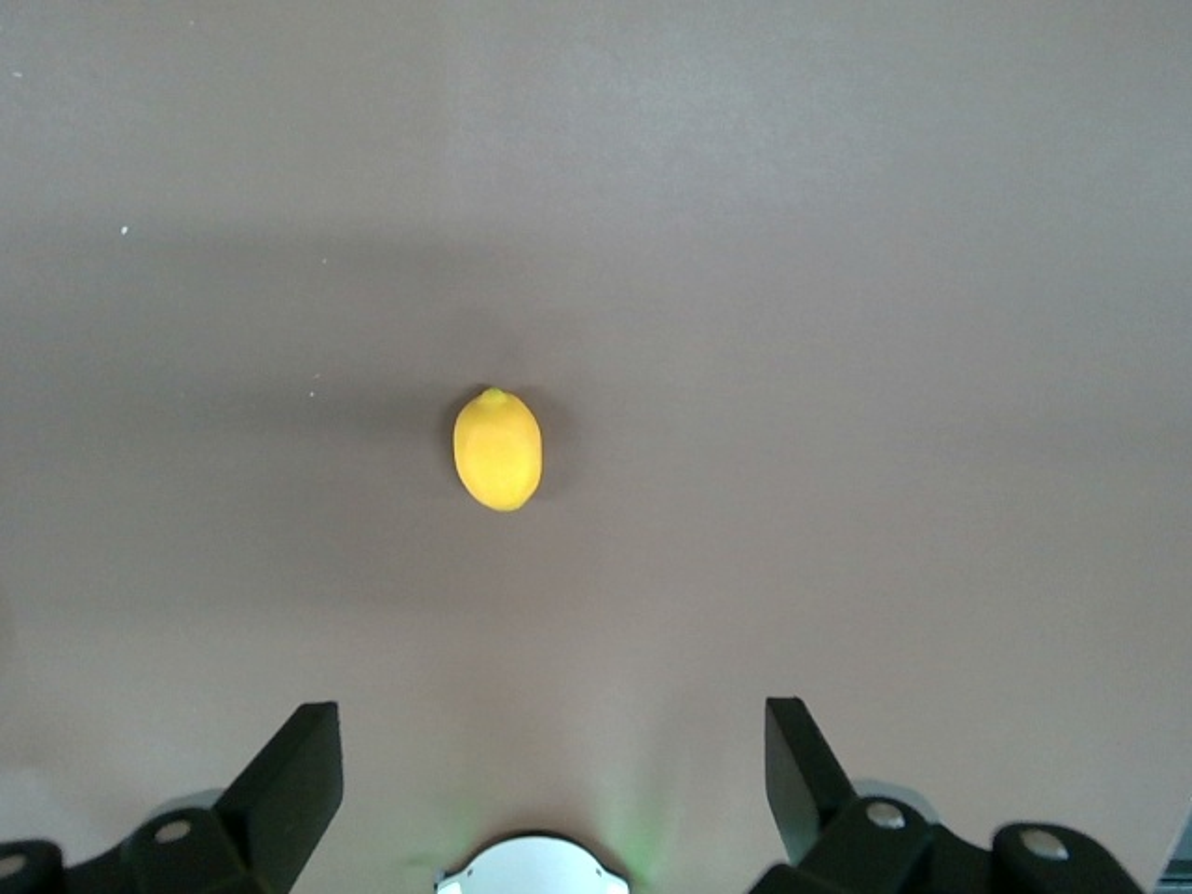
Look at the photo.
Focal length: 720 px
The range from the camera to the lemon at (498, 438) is 19.8 inches.
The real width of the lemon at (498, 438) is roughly 2.4 inches.
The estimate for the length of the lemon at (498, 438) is 3.5 inches.
